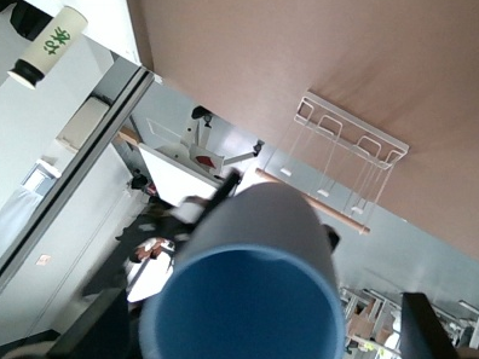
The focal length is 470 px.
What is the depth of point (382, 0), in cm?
59.8
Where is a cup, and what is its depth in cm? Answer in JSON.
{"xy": [243, 328], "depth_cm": 24.6}
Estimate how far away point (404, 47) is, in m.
0.660
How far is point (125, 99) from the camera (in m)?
1.176
